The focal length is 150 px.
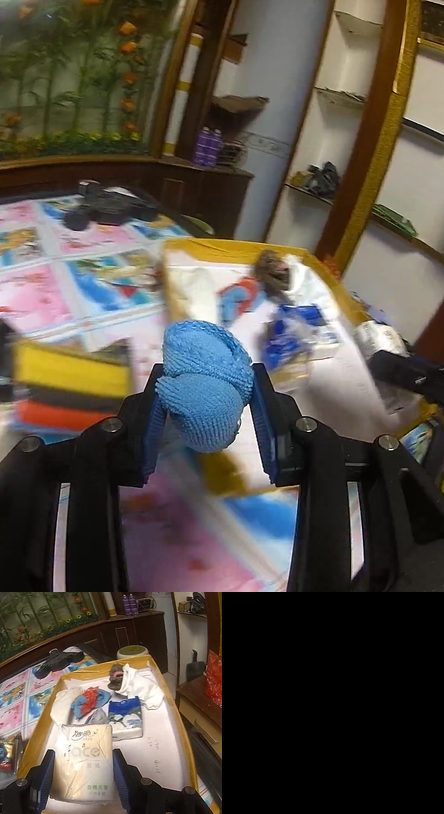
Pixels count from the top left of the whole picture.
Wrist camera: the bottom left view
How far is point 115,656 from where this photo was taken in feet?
5.024

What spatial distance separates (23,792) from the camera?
6.0 cm

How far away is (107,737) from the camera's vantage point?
0.394ft

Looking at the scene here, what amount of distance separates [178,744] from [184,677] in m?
1.252

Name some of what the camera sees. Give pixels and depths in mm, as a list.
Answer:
- yellow-rimmed white tray (167, 742): 221 mm
- pink-and-blue patterned sheet (12, 703): 442 mm

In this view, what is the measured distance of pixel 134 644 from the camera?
1.430 metres

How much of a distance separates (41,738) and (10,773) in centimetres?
9.3

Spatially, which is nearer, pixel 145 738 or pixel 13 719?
pixel 145 738

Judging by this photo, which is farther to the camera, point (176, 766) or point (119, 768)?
point (176, 766)

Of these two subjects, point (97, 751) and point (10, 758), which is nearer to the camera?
point (97, 751)

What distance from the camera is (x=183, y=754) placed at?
19.1cm

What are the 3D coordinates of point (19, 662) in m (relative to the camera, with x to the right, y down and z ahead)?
(-0.768, -0.363, 1.162)

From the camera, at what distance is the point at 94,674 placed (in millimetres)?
398

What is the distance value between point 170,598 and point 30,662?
4.583ft

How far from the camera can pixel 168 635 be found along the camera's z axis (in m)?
1.425

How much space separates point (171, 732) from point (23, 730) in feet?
1.033

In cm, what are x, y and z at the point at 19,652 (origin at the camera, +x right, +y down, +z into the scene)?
(-78.6, -46.5, 116.4)

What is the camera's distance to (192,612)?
863 mm
